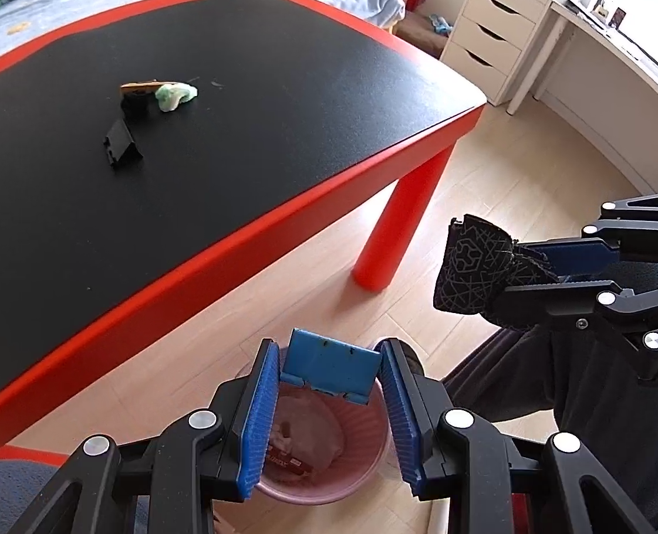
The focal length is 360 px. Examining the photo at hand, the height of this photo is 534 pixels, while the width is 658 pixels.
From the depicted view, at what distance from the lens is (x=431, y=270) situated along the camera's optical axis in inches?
32.20

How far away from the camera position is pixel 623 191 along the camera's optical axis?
53.48 inches

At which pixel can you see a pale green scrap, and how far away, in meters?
(174, 94), 0.247 meters

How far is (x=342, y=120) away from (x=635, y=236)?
239 mm

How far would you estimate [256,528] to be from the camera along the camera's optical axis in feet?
1.546

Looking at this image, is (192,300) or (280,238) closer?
(192,300)

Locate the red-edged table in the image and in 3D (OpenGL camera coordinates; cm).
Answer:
(220, 242), at (-6.3, 1.4, -20.2)

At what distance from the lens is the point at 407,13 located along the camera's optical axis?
1660mm

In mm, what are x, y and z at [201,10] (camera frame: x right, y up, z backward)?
(-184, 366, -394)

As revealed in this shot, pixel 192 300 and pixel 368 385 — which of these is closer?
pixel 368 385

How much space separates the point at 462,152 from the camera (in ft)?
3.644

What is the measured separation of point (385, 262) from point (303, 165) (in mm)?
457

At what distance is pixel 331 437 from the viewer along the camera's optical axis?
0.556 m

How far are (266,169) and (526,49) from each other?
1.457 metres

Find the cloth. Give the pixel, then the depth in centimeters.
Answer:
(473, 271), 13.7 centimeters

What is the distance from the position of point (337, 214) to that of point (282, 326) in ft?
1.456

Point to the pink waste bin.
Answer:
(327, 487)

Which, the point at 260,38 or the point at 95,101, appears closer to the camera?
the point at 95,101

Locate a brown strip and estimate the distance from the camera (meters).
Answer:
(143, 85), 0.252 meters

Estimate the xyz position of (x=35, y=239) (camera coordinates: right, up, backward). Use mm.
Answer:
(-189, 17, -174)

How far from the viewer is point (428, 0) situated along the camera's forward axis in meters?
1.650

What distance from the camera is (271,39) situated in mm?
360
